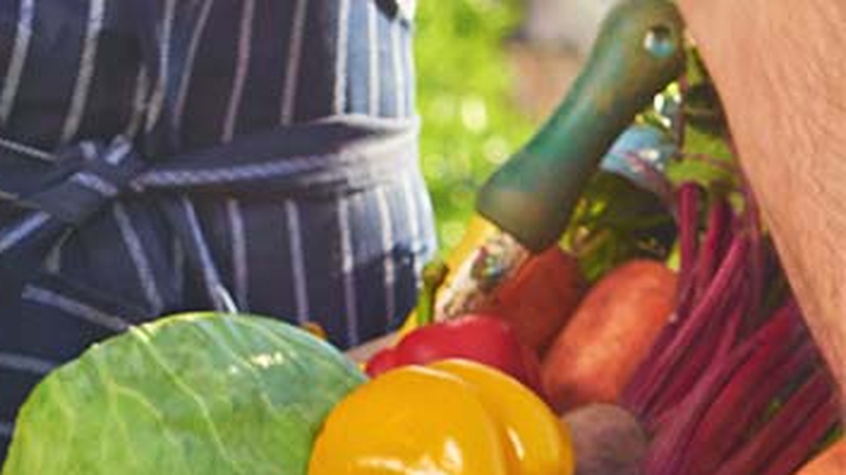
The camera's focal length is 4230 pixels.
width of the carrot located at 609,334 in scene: 3 cm.
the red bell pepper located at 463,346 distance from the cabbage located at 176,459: 14 cm.
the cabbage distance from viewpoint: 160 cm.
